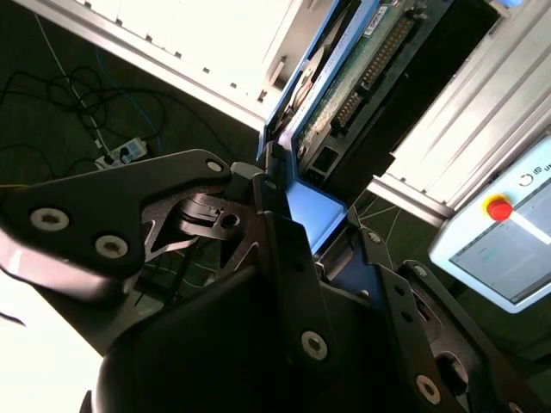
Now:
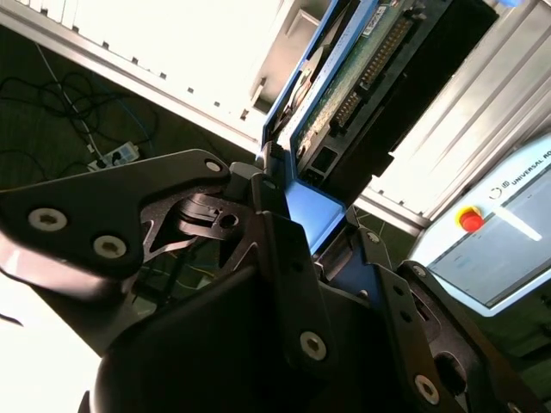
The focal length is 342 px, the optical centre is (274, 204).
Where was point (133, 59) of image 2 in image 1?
[147, 37]
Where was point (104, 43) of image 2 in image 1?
[117, 20]
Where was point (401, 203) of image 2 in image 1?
[424, 192]
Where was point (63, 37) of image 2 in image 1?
[74, 13]
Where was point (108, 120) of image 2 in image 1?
[116, 114]
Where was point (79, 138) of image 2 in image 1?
[87, 134]
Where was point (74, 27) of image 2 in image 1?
[86, 2]
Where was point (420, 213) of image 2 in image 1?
[443, 203]
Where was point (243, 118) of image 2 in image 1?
[260, 100]
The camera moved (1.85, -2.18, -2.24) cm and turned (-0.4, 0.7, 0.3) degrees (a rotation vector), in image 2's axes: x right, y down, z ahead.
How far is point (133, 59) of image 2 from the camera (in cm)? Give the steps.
In image 1: (147, 37)
Lens distortion: small
Corrected for the turn = (147, 37) rotated by (0.4, -0.7, -0.3) degrees = (141, 34)
Parallax in y = 34 - 59 = -25 px
Pixels from centre = 34 - 204 = -170 px
Depth = (focal length * move down - pixels from centre * move ahead) / parallax = (342 * (-2.18) - (-170) * (-2.24)) / (-25) = (-745.56 - 380.8) / (-25) = -1126.36 / (-25) = 45.1 cm
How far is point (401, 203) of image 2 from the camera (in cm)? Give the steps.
In image 1: (424, 192)
Lens distortion: small
Corrected for the turn = (424, 192) rotated by (0.4, -0.7, -0.3) degrees = (419, 189)
Parallax in x = 419 - 401 = 18 px
Pixels from centre = 419 - 274 = 145 px
Depth = (focal length * move right - pixels from centre * move ahead) / parallax = (342 * 1.85 - 145 * (-2.24)) / 18 = (632.7 - (-324.8)) / 18 = 957.5 / 18 = 53.2 cm
